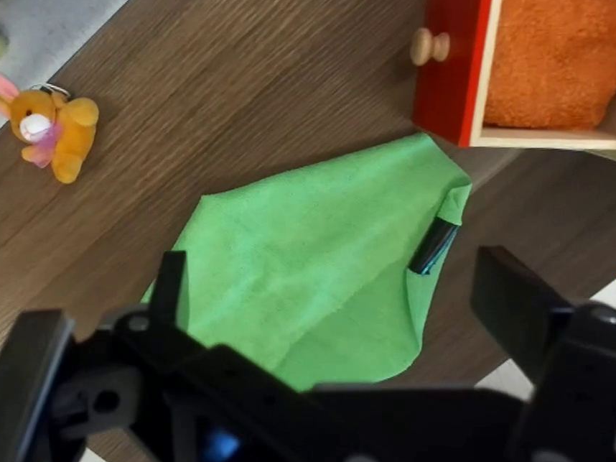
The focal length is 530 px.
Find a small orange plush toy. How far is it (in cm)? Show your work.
Pixel: (54, 121)
Edges: (28, 161), (48, 91)
Size in the image = √((48 - 28)² + (161 - 91)²) = 73 px
Physical size ≈ 4.8 cm
Distance from the camera = focal length · physical size / size in the image = 530 · 4.8 / 73 = 34.8 cm
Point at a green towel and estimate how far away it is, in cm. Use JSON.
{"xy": [299, 243], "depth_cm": 43.0}
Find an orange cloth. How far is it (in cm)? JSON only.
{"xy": [571, 14], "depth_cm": 33.4}
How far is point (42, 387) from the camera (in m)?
0.093
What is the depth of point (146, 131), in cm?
39.0
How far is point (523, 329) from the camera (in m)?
0.134
